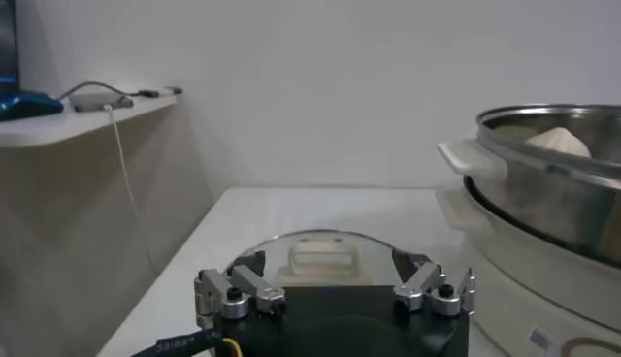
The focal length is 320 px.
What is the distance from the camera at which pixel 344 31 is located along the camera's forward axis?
615 millimetres

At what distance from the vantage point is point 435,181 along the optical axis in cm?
71.1

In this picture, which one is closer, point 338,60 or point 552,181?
point 552,181

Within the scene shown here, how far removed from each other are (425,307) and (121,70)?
0.773m

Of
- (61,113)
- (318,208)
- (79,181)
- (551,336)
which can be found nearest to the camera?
(551,336)

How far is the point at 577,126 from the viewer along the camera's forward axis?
0.413 meters

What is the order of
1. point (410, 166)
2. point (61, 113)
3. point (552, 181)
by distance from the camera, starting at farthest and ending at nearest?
point (410, 166) → point (61, 113) → point (552, 181)

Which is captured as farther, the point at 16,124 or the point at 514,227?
the point at 16,124

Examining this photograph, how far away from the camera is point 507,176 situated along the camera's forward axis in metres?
0.280

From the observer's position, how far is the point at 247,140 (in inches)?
28.17

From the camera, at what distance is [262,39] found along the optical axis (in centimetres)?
63.7

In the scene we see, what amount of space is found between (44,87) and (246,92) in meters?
0.473

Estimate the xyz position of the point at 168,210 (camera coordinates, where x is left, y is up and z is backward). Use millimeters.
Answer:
(364, -73, -795)

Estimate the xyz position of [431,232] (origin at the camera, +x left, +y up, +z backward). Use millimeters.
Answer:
(-203, -87, -548)

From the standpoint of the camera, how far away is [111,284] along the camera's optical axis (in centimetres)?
89.6

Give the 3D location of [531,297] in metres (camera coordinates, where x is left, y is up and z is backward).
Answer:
(-0.195, -0.103, -0.282)

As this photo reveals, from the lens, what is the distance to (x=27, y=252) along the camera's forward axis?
87.6cm

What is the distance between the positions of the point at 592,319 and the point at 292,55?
23.46 inches

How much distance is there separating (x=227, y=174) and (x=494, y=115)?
1.834 feet

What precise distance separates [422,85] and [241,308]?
601mm

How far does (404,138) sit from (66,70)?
75.8 cm

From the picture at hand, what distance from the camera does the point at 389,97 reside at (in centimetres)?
65.3
